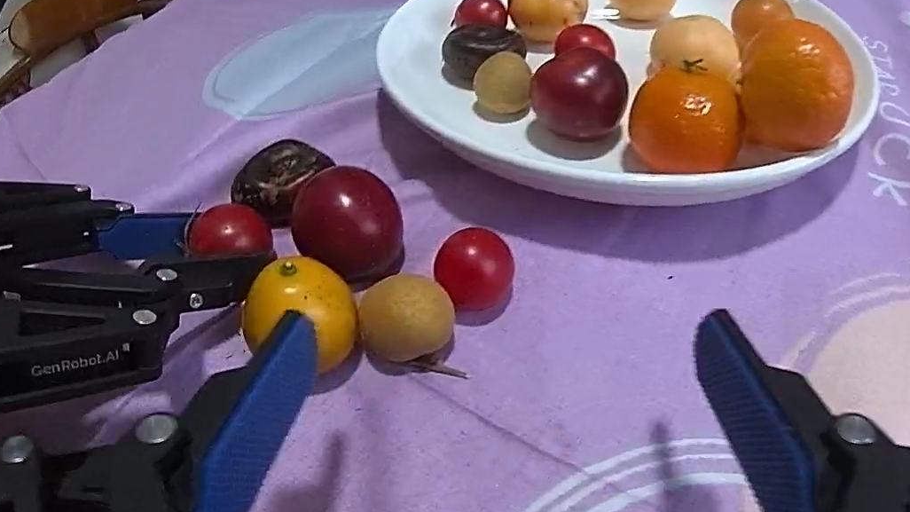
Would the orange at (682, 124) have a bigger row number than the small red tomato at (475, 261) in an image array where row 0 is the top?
no

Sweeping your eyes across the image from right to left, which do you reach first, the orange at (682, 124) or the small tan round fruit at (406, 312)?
the orange

